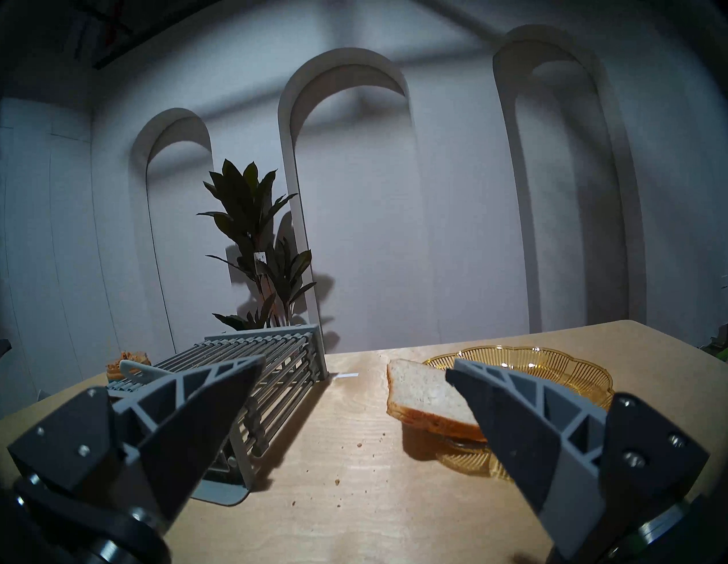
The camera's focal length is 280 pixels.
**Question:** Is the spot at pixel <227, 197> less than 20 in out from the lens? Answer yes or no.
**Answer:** No

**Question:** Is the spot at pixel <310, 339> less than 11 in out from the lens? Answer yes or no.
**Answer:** No

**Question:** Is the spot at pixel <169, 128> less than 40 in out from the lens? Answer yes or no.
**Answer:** No

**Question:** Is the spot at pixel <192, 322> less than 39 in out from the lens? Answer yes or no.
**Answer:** No

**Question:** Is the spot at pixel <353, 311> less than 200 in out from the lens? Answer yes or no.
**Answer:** Yes

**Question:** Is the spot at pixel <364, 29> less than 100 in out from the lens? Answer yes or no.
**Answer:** Yes

